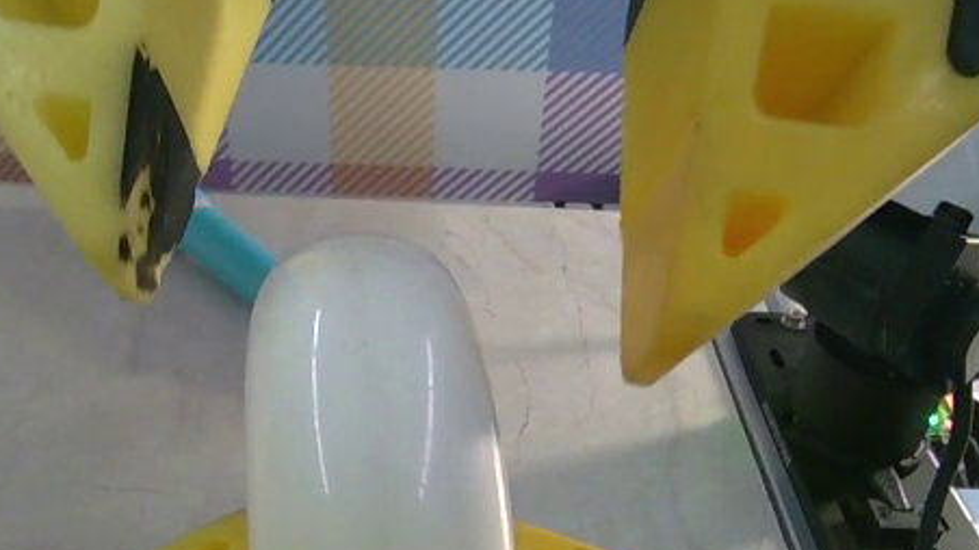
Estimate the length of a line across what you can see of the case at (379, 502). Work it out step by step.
Physical size ≈ 1.9 cm
Opposite edges: (247, 506), (507, 500)
Size in the image = sqrt((507 - 247)^2 + (506 - 500)^2) = 260 px
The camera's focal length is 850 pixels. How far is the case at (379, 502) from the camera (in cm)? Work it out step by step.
Distance from the camera = focal length * physical size / size in the image = 850 * 1.9 / 260 = 6.2 cm
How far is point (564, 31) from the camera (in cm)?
65.7
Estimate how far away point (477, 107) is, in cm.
69.5
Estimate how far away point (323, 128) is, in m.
0.716
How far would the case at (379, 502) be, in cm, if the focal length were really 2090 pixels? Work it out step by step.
Distance from the camera = focal length * physical size / size in the image = 2090 * 1.9 / 260 = 15.3 cm
